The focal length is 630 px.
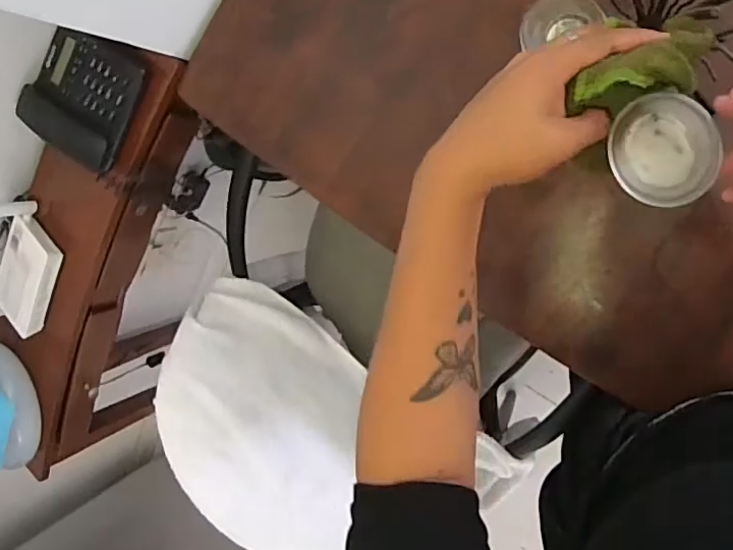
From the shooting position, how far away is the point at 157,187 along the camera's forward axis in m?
0.860

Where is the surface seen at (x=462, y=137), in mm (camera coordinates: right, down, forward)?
(51, -74, 331)

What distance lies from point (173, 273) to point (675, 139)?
1.217 m

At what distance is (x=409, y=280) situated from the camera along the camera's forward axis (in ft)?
1.180

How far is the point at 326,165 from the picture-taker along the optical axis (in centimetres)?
66.9

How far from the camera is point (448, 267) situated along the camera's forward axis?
34.9cm

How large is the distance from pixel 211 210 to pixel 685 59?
114.6 centimetres

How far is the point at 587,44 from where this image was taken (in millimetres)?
314

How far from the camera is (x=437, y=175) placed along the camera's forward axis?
1.114 feet

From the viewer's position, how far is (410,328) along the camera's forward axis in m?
0.359

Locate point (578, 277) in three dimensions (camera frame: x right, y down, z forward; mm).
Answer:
(212, 3, 604)

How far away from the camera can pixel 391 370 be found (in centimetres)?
36.8

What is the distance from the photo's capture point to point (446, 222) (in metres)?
0.341

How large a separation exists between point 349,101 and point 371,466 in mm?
407

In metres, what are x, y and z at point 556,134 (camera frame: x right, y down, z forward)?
(0.099, -0.075, 0.315)
